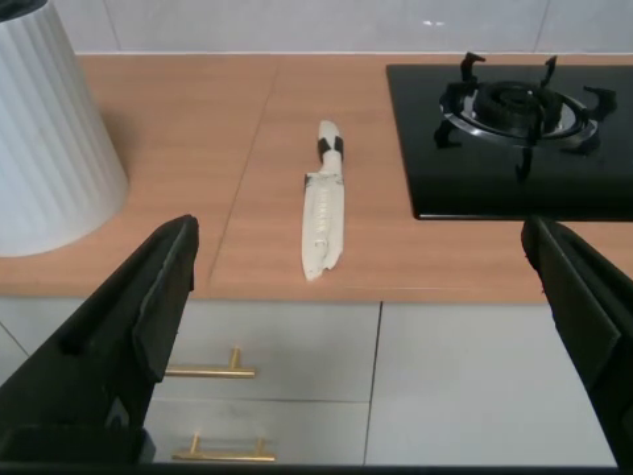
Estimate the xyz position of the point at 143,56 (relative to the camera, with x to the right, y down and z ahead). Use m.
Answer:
(-0.318, -0.334, 0.799)

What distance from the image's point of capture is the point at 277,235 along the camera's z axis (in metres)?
0.447

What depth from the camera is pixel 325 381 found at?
56.7 cm

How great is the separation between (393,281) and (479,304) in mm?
93

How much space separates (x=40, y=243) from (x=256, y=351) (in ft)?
0.810

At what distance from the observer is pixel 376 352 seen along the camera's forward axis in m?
0.507

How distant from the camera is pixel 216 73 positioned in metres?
0.737

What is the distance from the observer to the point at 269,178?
0.517 m

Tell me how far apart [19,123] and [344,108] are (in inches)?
16.46

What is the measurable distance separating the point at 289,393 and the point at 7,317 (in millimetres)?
342

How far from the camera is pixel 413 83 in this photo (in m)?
0.702

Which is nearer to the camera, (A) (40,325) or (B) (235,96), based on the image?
(A) (40,325)

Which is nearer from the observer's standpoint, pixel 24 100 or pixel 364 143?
pixel 24 100

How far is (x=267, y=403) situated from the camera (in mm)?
617

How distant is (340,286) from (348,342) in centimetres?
11.6

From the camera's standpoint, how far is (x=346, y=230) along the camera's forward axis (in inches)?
17.81

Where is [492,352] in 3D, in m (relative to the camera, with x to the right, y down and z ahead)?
(0.205, 0.134, 0.493)

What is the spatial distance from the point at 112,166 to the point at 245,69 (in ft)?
1.246

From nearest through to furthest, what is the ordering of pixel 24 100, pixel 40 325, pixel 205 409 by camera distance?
1. pixel 24 100
2. pixel 40 325
3. pixel 205 409

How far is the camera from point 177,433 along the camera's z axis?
2.357 feet

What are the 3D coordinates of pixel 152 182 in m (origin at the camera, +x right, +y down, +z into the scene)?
(-0.192, -0.064, 0.513)

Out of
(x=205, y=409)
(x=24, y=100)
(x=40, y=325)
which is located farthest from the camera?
(x=205, y=409)

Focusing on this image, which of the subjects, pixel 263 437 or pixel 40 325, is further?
pixel 263 437
